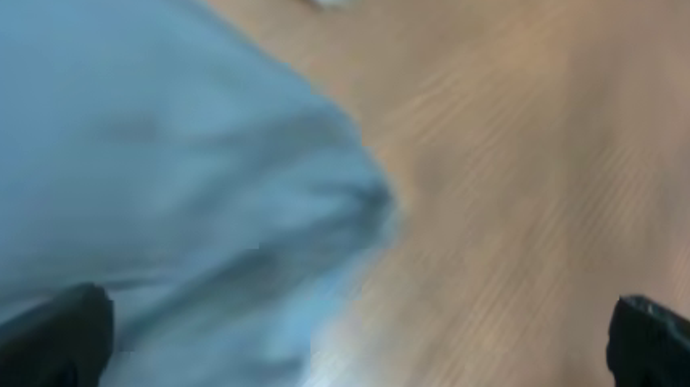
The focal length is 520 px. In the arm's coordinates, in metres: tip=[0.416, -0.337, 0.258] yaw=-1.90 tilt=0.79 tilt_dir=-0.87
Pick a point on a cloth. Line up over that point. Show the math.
Cloth: at (89, 145)
Spot straight below the gripper: (169, 255)
Gap right in the image ≈ -0.049 m
Gap up in the image ≈ 0.064 m
Image right, in the arm's axes = (cos(yaw), sin(yaw)) = (cos(-1.90), sin(-1.90)) = (-0.323, -0.946)
Image up, in the arm's axes = (-sin(yaw), cos(yaw)) = (0.946, -0.323)
Move = gap right · image right + gap up · image up = -0.049 · (-0.323, -0.946) + 0.064 · (0.946, -0.323) = (0.076, 0.026) m
Target = tip + move = (0.416, -0.337) + (0.076, 0.026) = (0.492, -0.311) m
Distance to move = √(0.076² + 0.026²) = 0.080 m
Already lined up (within 0.02 m)? 0.080 ≥ 0.02, so no
